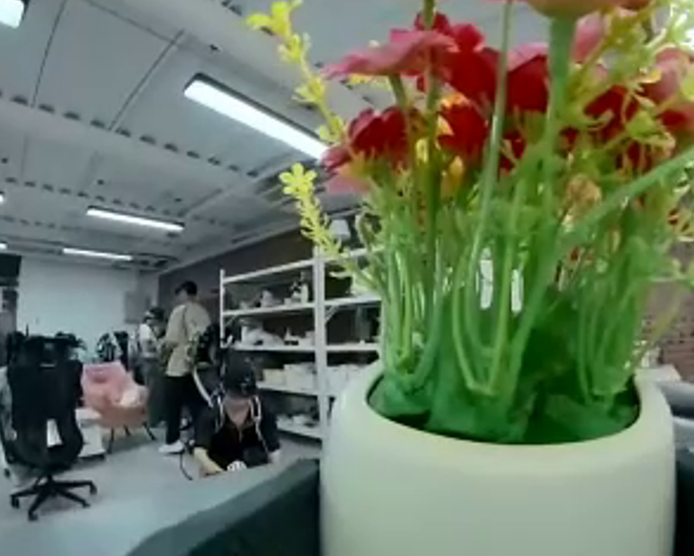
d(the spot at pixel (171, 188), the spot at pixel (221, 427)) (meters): 3.46
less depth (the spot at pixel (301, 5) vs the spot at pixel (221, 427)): spot at pixel (301, 5)
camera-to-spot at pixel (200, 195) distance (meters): 4.91
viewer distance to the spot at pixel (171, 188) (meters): 4.71
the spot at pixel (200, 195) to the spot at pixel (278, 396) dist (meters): 2.72
